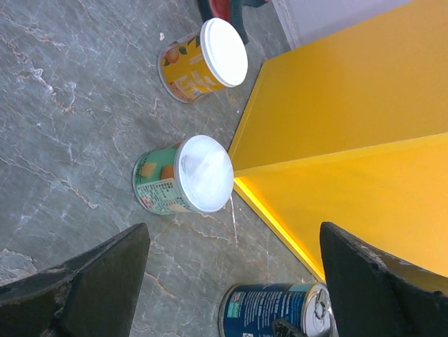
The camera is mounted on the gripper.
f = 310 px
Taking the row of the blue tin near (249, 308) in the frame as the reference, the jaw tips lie above it.
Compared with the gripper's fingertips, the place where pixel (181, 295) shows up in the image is lower.
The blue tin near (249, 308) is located 22.2cm from the end effector's fingertips.
